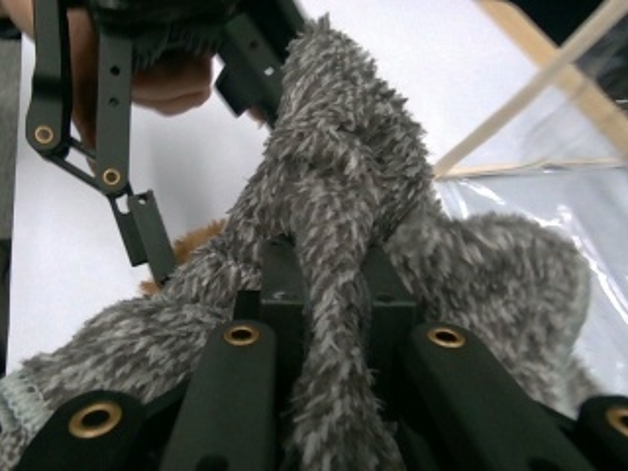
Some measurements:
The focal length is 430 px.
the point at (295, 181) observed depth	9.5 centimeters
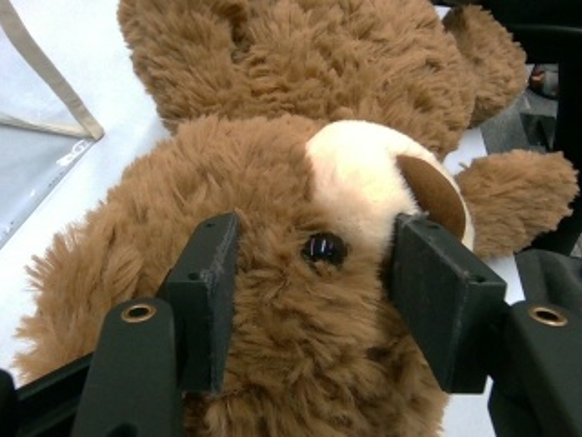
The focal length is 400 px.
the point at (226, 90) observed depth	19.0 centimeters
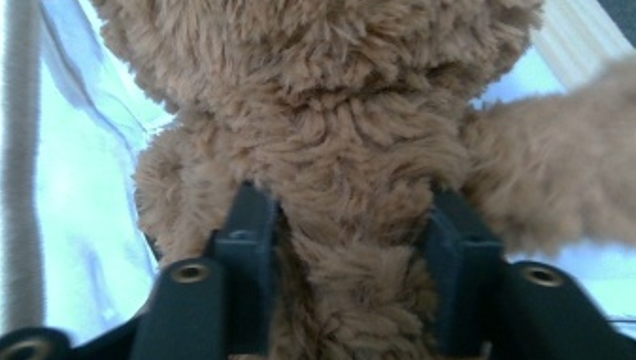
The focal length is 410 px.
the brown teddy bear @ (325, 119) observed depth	9.5 centimeters
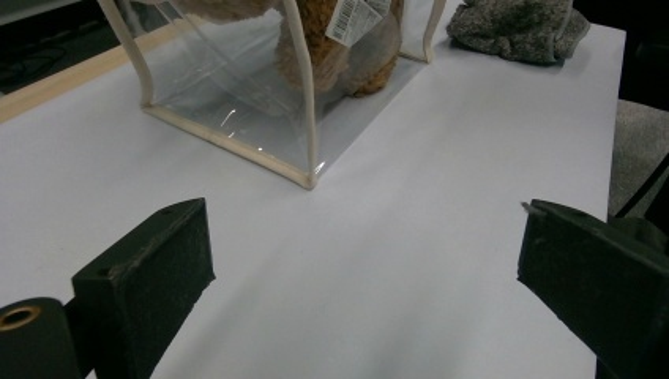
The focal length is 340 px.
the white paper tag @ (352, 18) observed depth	26.7 centimeters
